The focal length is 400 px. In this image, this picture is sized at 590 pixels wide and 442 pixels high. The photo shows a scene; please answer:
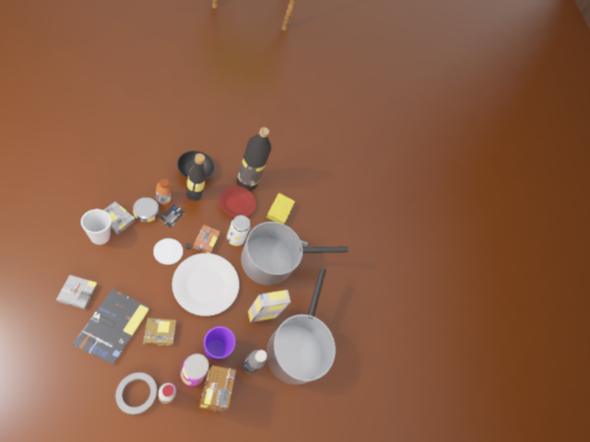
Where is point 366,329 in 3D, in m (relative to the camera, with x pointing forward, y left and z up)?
(1.445, -0.261, -0.396)

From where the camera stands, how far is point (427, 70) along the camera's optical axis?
237.6 cm

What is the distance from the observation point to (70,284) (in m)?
1.20

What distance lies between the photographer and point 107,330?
46.32 inches

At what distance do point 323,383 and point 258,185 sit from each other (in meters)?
0.79

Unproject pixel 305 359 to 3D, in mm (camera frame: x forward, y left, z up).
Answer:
(1322, -35, -464)

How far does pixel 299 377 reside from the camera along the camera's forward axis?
1.29 meters

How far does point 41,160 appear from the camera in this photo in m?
1.39

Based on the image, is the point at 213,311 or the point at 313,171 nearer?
the point at 213,311

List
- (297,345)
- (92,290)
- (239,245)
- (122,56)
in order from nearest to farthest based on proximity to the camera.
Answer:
(92,290), (297,345), (239,245), (122,56)

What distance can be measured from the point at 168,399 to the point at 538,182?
2126mm

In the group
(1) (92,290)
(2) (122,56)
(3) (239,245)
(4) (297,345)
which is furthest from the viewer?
(2) (122,56)

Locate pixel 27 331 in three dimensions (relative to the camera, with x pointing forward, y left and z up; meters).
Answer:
(1.129, 0.766, -0.315)

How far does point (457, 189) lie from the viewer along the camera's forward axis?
6.403ft

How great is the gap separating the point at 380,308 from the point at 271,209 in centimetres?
56.1

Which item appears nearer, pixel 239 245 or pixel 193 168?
pixel 193 168

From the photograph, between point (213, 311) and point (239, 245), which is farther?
point (239, 245)

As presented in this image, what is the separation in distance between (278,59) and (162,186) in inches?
40.91

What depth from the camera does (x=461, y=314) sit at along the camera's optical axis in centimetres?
160.0

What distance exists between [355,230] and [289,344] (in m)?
0.56

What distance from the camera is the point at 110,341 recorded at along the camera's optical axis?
3.821 feet

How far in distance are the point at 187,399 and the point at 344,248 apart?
0.70 metres

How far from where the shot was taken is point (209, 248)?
1.38m
